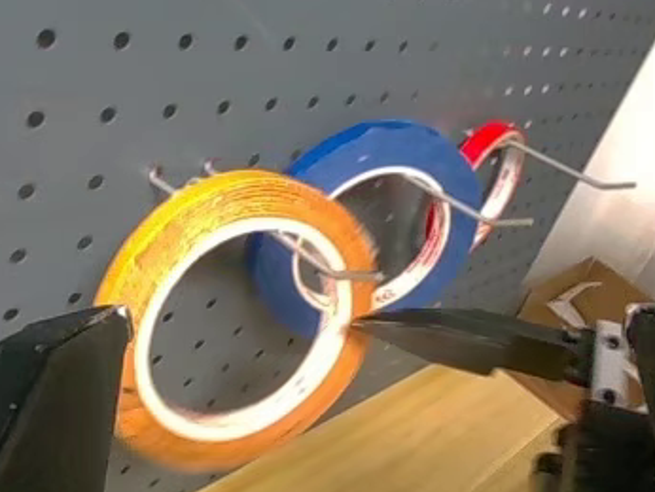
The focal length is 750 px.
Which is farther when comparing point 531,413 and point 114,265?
point 531,413

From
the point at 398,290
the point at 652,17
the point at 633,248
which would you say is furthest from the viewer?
the point at 633,248

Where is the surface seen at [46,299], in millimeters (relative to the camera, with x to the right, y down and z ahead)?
(-95, 18, 250)

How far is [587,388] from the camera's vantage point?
232mm

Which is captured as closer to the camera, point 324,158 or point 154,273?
point 154,273

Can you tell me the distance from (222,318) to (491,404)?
0.33 metres

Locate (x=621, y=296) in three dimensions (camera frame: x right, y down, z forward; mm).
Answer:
(322, 55, 818)

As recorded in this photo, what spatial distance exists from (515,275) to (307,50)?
1.321 ft

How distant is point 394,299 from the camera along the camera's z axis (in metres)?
0.39

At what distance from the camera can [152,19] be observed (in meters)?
0.22

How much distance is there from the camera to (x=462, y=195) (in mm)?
378

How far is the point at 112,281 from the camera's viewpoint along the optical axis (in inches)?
9.76

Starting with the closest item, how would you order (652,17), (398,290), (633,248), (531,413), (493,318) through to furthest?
1. (493,318)
2. (398,290)
3. (652,17)
4. (531,413)
5. (633,248)

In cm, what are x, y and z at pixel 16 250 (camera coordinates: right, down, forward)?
(-9.8, 0.2, 23.4)

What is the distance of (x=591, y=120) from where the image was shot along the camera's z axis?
1.741ft

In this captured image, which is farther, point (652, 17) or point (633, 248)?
point (633, 248)

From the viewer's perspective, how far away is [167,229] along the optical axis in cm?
24.2

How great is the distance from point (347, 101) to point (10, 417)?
10.01 inches

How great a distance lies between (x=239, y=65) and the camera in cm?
25.4

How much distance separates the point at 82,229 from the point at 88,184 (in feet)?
0.05

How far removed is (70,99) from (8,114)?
18mm

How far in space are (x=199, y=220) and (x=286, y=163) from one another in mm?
63

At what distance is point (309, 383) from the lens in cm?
31.9
